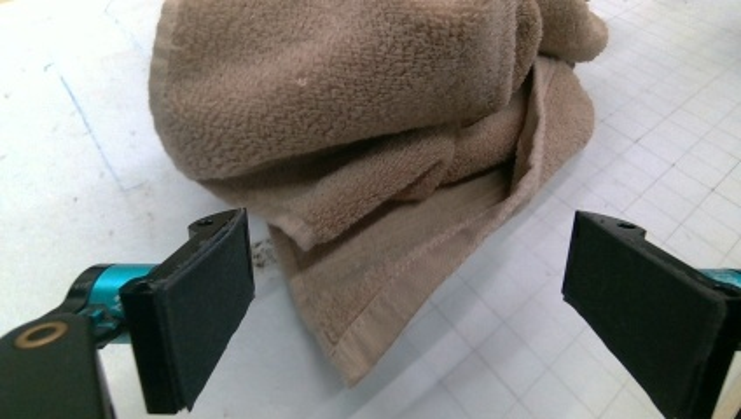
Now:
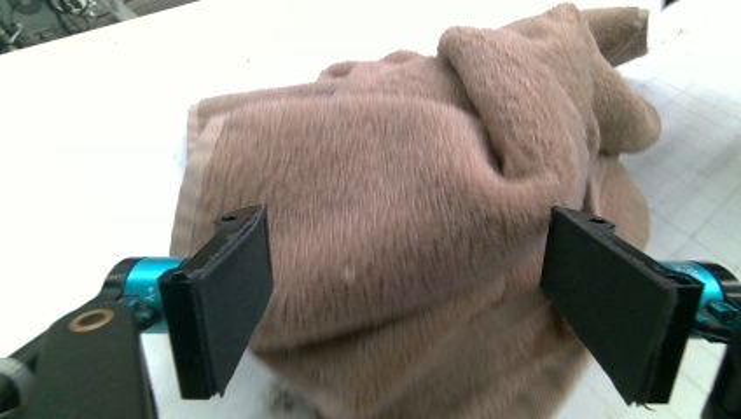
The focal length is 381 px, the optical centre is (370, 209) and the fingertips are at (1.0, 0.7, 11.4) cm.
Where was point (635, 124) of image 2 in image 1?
[577, 21]
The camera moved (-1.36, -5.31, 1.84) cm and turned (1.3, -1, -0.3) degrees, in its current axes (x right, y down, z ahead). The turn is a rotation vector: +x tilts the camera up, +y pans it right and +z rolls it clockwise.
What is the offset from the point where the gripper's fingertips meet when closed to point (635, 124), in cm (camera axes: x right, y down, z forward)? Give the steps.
Same point in image 1: (577, 21)
Lens distortion: small
With the camera's turn undone = (577, 21) rotated by (-1.3, 1, 0.3) degrees = (584, 31)
Disparity in y = 31 - 124 = -93 px
Pixels from centre = 31 - 209 = -178 px
Depth = (focal length × move down - pixels from centre × move ahead) / disparity = (381 × (-5.31) - (-178) × 1.84) / (-93) = (-2023.11 - (-327.52)) / (-93) = -1695.59 / (-93) = 18.2 cm
Right of the camera = (x - centre x) × depth / focal length = (635 - 370) × 18.2 / 381 = 12.7 cm
Down from the camera = (y - centre y) × depth / focal length = (124 - 209) × 18.2 / 381 = -4.1 cm
From the fingertips = (right, down, depth) - fingertips = (12.7, -4.1, 18.2) - (1.0, 0.7, 11.4) = (11.7, -4.8, 6.8) cm
Would the fingertips close on that exact spot? no
